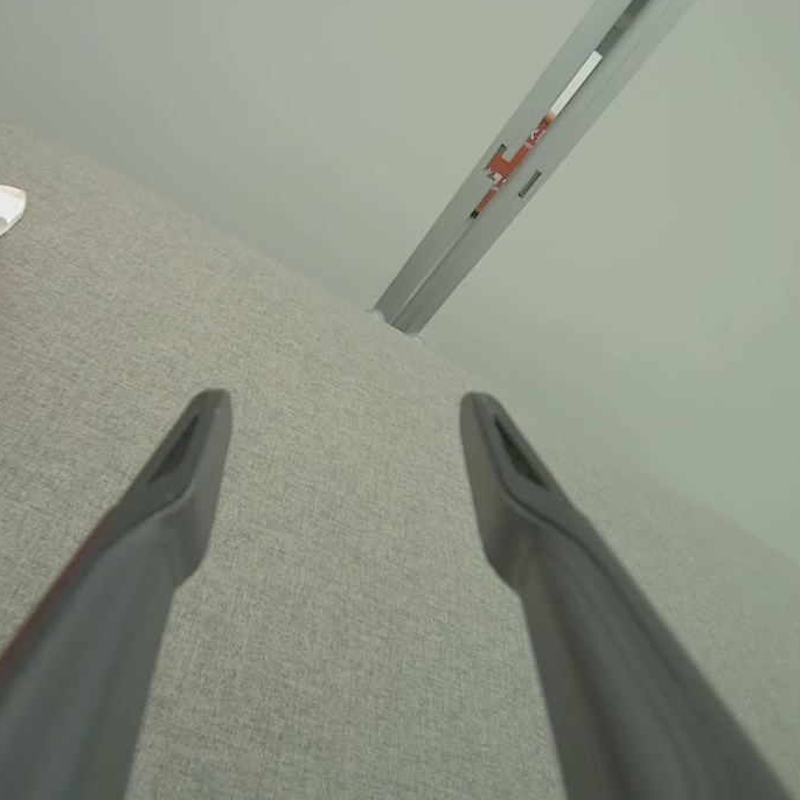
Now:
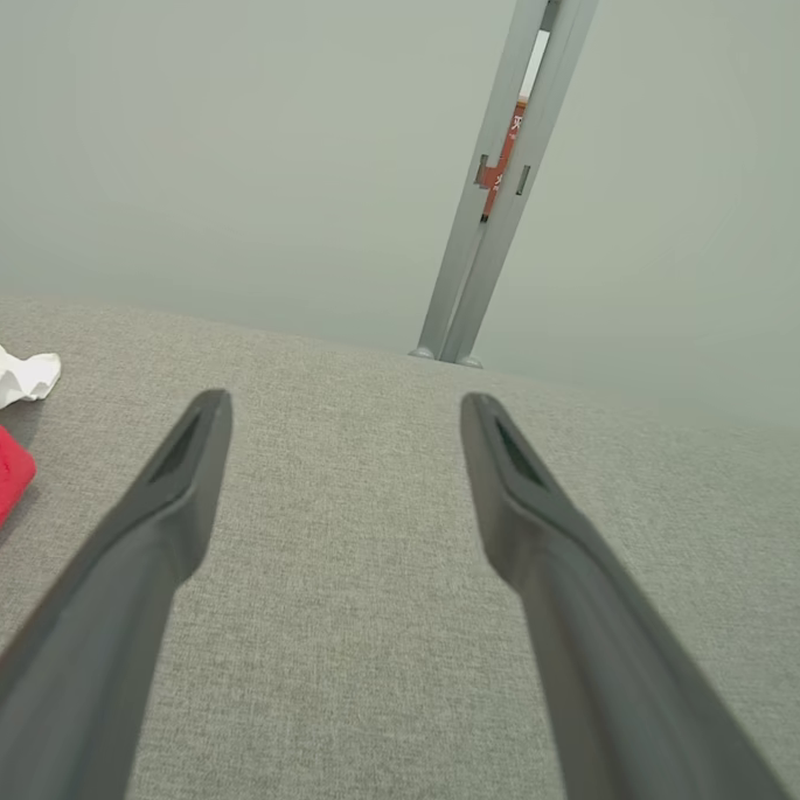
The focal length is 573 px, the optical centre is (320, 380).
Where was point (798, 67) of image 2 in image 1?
out of view
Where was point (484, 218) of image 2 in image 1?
[475, 213]
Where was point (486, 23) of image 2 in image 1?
[555, 15]
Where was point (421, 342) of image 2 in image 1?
[378, 304]
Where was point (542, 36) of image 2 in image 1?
[594, 57]
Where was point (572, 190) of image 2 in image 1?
[569, 211]
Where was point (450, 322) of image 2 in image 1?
[412, 295]
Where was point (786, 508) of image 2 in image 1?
[663, 562]
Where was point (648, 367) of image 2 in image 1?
[570, 397]
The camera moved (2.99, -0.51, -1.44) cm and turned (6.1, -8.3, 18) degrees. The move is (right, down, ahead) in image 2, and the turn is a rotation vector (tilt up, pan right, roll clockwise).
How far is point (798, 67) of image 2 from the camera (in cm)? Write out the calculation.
Same point in image 1: out of view, so can't triangulate
Depth ≈ 60.2 cm
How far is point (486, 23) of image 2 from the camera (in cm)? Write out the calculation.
Same point in image 1: (555, 15)
Lens distortion: too large to triangulate
Depth ≈ 59.6 cm
